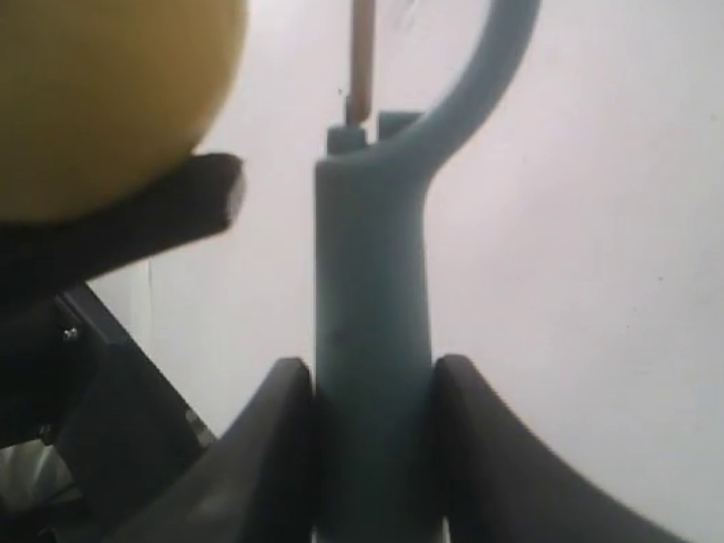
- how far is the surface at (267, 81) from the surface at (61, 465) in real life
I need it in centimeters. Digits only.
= 29.0
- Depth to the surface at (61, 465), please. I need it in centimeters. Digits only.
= 44.8
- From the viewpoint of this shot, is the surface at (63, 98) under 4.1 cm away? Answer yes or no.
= no
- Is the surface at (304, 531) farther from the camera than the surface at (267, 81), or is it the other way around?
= surface at (267, 81)
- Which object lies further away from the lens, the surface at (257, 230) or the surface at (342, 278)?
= surface at (257, 230)
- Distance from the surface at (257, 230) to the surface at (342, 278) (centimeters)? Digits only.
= 23.2
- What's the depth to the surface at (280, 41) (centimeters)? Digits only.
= 31.6
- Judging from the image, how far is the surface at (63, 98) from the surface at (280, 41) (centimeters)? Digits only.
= 25.8
